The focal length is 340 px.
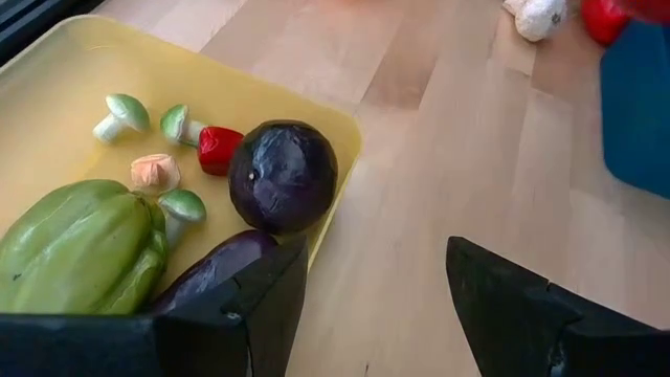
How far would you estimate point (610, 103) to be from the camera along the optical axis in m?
0.321

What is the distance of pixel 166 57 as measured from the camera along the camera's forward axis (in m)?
0.250

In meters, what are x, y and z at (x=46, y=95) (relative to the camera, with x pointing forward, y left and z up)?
(0.238, 0.207, 0.069)

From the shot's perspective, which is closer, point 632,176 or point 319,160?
point 319,160

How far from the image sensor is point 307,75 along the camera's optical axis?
0.288 metres

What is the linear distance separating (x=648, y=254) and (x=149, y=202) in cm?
35.5

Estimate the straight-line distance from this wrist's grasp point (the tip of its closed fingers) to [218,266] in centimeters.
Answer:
9.4

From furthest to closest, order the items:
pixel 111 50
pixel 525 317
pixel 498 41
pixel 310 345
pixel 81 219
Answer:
pixel 498 41, pixel 111 50, pixel 310 345, pixel 81 219, pixel 525 317

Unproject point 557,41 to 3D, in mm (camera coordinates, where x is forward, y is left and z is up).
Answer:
(367, -240, 165)

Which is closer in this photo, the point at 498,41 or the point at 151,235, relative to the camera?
the point at 151,235

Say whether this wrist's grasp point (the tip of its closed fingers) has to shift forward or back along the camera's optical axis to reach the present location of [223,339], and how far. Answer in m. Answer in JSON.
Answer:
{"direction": "back", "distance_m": 0.049}

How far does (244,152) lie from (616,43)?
1.276 feet

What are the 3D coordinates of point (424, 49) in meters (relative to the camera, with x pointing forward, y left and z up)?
(0.327, -0.084, 0.138)

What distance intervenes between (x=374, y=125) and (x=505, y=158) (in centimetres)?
11.4

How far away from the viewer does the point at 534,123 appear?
0.306 m

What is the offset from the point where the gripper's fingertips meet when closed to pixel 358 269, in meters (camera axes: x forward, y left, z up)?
(0.111, -0.003, -0.031)

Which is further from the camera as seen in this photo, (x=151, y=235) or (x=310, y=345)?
(x=310, y=345)

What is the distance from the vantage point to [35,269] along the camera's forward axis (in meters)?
0.142

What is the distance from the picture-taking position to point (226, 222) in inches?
8.65

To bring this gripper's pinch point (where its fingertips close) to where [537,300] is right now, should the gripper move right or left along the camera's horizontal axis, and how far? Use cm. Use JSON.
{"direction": "right", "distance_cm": 2.9}

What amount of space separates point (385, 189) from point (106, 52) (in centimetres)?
24.1

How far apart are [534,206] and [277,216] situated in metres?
0.206

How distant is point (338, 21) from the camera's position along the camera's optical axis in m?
0.326

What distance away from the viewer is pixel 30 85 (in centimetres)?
24.0

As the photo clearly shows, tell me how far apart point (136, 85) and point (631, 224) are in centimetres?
40.6

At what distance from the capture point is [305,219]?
18.5 cm

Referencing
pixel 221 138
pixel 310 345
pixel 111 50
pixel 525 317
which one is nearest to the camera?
pixel 525 317
